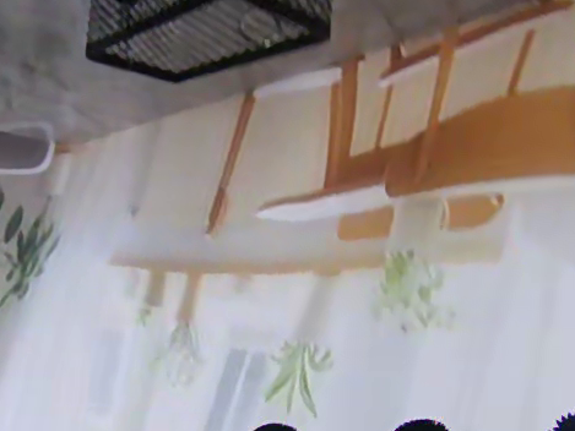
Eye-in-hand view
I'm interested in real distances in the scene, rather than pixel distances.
Checking: how far is pixel column 500, row 327 from pixel column 335, row 279? Roughly is fine. Reply in plain English. Around 15 cm.
how far away is pixel column 456, row 123 from the camera in this shot
Roughly is fine. Reply in plain English. It's about 46 cm away.
Measure pixel column 34, row 114 to pixel column 554, row 134, straight line. Roughly is fine. Reply in plain English. roughly 61 cm
